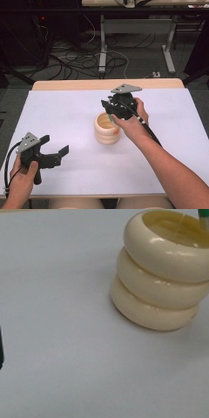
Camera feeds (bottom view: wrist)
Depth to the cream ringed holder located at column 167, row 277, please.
approx. 23.7 centimeters
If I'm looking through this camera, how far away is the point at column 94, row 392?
approx. 22.1 centimeters
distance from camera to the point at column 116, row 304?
approx. 29.1 centimeters
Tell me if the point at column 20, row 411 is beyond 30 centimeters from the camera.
no
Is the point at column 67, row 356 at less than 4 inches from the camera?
no
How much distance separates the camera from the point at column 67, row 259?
approx. 35.7 centimeters
